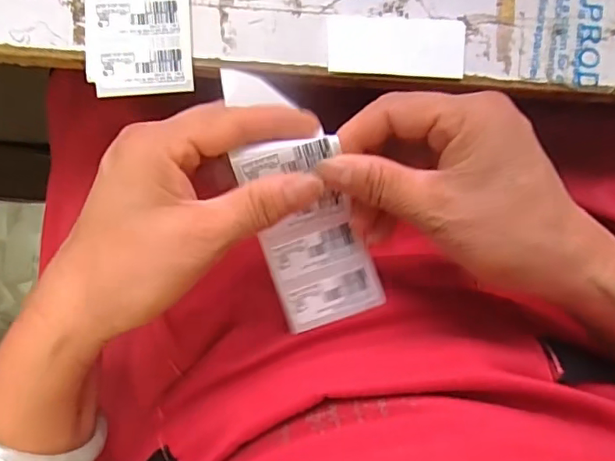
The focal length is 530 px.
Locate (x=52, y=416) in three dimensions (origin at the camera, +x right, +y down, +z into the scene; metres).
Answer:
(-0.110, 0.081, 0.224)

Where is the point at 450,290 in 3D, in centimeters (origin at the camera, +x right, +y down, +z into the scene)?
(8.1, 3.4, 30.5)

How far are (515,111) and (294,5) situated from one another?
140mm

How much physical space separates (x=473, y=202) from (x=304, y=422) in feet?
0.42

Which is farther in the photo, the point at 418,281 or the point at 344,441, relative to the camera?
the point at 418,281

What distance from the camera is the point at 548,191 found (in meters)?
0.22

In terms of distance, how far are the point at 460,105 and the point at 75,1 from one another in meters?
0.21

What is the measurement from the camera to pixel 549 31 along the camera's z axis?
31.1 centimetres

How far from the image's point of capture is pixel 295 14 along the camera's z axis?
11.64 inches

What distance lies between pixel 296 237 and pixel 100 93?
0.427ft

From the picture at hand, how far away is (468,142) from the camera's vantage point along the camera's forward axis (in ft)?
0.74

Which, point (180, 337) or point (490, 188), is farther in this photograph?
point (180, 337)

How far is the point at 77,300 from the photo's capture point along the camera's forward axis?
0.685 feet

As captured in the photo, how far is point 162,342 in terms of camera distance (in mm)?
310

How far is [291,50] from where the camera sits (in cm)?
29.7

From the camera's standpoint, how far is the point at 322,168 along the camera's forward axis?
24.8 centimetres

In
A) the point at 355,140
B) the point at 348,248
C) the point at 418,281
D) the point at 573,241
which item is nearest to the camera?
the point at 573,241

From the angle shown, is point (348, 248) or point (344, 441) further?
point (348, 248)

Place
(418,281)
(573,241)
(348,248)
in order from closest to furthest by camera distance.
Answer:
(573,241) → (348,248) → (418,281)

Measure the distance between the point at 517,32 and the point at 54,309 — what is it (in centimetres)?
28.6

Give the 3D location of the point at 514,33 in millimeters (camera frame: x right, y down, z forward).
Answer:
(119, -114, 309)

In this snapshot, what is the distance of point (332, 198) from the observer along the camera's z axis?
26.4 cm

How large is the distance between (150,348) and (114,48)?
0.558 ft
